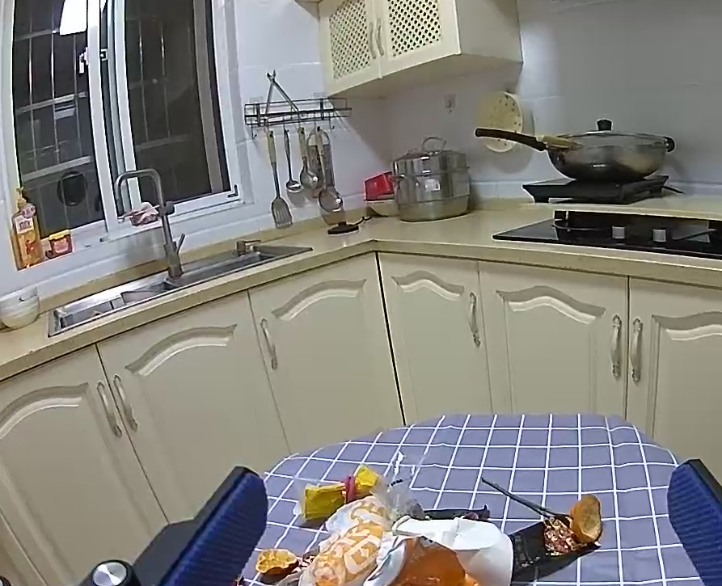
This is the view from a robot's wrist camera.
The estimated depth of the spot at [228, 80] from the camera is 71.0 inches.
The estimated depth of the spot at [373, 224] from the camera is 73.9 inches.
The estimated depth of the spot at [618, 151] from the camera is 42.2 inches.
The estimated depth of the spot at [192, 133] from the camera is 71.4 inches.
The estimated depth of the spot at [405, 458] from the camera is 20.8 inches.
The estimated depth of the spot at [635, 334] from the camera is 35.4 inches.
